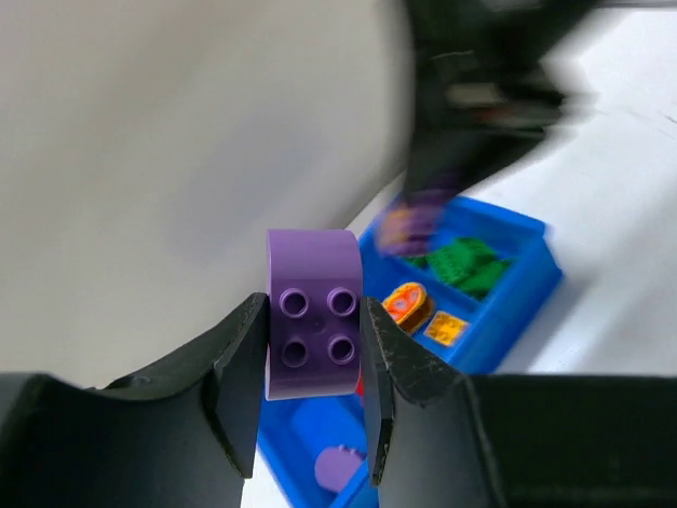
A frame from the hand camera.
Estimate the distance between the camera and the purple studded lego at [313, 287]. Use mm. 139
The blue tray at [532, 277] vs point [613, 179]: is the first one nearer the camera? Yes.
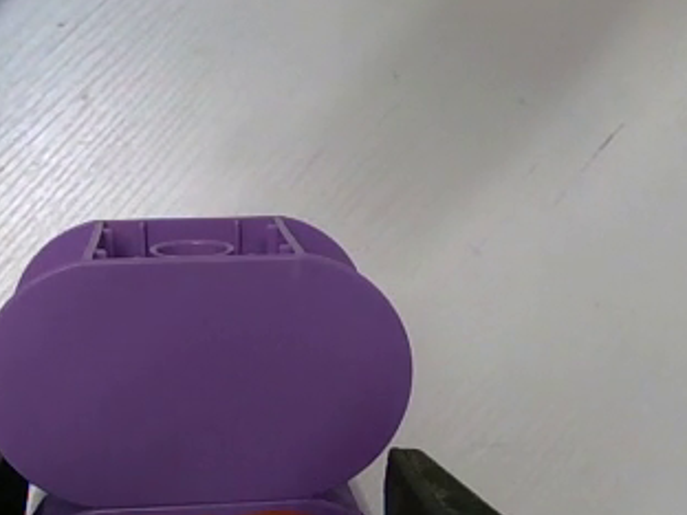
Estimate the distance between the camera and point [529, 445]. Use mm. 301
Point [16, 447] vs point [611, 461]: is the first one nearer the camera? Yes.
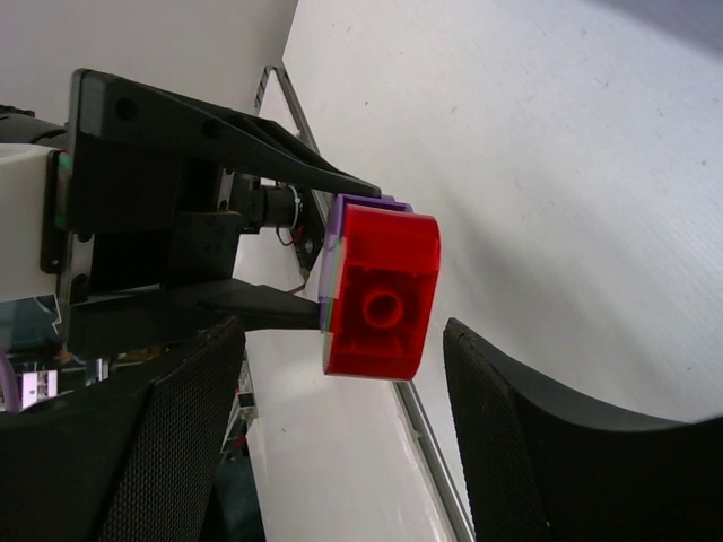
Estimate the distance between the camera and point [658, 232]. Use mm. 239
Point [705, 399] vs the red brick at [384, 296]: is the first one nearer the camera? No.
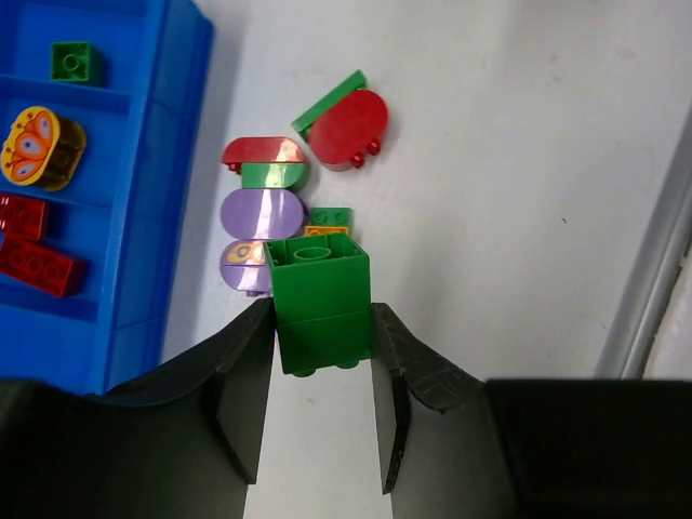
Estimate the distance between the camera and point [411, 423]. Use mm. 68
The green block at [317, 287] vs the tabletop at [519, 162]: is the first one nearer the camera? Yes.
